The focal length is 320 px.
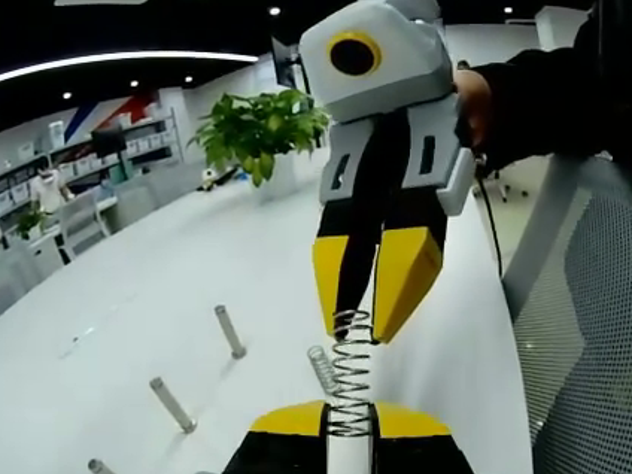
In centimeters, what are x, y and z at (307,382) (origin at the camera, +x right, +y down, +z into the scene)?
(-1.0, 12.4, 25.2)

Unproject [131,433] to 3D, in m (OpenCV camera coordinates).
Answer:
(-0.179, 0.175, 0.215)

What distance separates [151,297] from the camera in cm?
47.3

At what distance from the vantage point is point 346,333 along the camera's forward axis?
0.129 m

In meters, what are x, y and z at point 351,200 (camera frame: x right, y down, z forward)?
(0.017, -0.018, 0.157)

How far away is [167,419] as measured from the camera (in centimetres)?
23.0

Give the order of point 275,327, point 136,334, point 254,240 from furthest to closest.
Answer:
point 254,240, point 136,334, point 275,327

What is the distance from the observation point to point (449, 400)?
0.199m

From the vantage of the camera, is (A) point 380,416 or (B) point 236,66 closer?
(A) point 380,416

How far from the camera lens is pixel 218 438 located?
0.678 feet

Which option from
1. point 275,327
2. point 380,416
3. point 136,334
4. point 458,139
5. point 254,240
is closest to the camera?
point 380,416

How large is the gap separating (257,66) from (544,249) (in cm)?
686.0

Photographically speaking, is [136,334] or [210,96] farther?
[210,96]

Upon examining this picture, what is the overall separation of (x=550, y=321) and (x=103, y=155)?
15.269 ft

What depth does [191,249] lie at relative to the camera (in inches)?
25.79

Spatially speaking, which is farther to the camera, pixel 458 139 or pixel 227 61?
pixel 227 61

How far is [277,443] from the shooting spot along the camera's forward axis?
0.072 meters

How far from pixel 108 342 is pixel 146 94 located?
7.059 metres

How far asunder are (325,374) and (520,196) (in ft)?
11.315

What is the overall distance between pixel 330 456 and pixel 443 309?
7.53 inches

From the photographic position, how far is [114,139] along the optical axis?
347.9 cm

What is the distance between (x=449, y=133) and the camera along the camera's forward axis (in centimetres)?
14.0

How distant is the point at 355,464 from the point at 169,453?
0.504ft
